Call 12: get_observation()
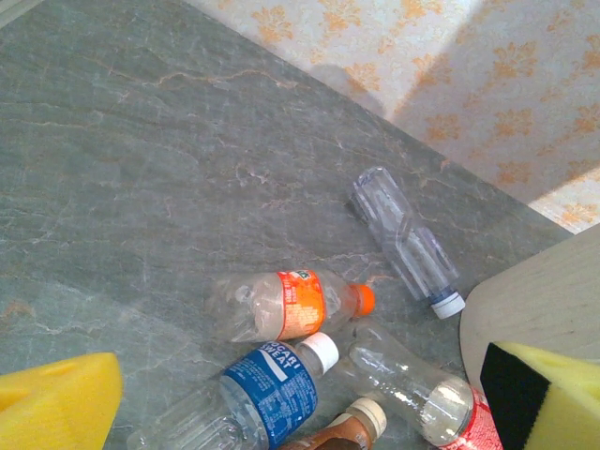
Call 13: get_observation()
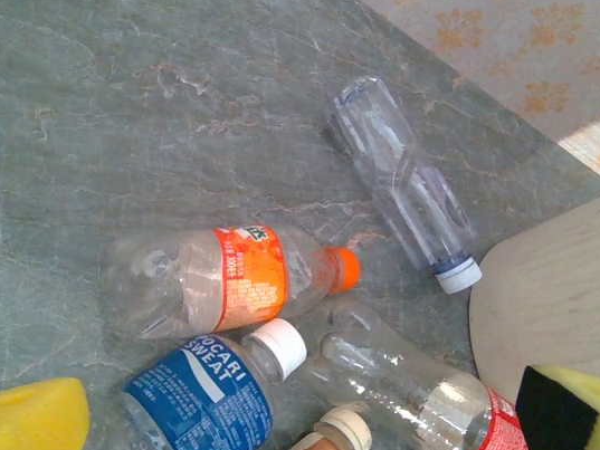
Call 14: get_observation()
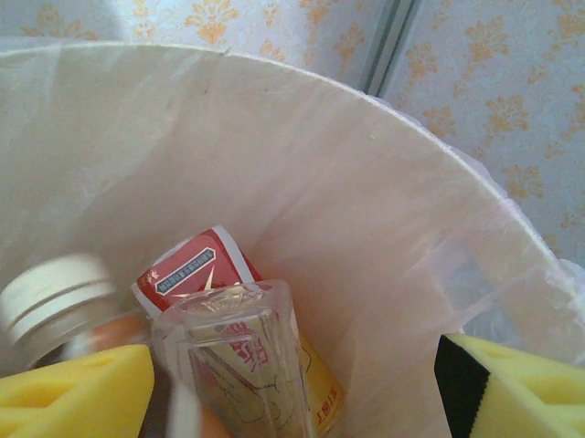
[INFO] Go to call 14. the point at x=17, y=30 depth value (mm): 271
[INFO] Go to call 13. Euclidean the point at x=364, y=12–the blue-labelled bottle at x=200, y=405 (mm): 422
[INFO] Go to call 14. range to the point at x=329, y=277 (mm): 221
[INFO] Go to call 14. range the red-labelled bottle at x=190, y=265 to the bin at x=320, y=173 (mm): 89
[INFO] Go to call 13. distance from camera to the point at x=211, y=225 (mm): 290
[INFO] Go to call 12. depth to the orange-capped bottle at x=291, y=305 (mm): 293
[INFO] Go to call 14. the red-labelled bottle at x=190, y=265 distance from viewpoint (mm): 203
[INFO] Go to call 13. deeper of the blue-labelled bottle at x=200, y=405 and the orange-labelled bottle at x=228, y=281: orange-labelled bottle
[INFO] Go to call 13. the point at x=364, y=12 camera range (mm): 462
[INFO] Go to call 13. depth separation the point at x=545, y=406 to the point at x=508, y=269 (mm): 288
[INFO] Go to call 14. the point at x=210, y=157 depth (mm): 210
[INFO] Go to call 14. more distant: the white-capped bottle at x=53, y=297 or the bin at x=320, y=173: bin
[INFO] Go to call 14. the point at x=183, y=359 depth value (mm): 149
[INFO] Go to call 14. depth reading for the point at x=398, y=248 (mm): 173
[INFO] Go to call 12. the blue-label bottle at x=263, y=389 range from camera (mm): 247
